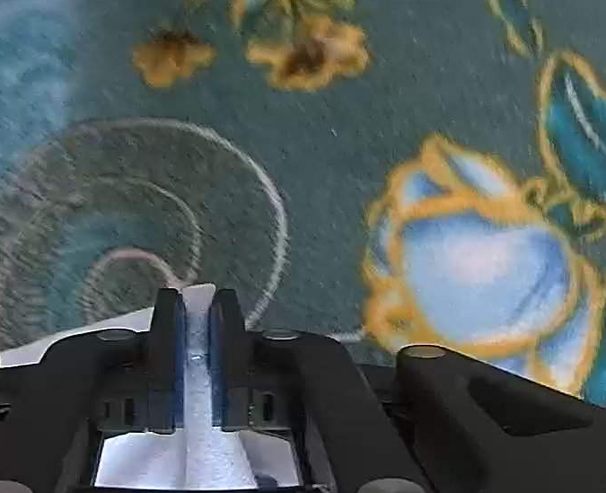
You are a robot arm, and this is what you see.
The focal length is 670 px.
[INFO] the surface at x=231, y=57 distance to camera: 0.234 m
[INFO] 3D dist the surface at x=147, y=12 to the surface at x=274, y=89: 0.067 m
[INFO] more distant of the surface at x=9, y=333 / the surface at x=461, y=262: The surface at x=9, y=333
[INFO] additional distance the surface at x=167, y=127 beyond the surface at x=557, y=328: 0.049 m
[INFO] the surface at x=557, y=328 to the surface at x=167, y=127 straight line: 0.149 m
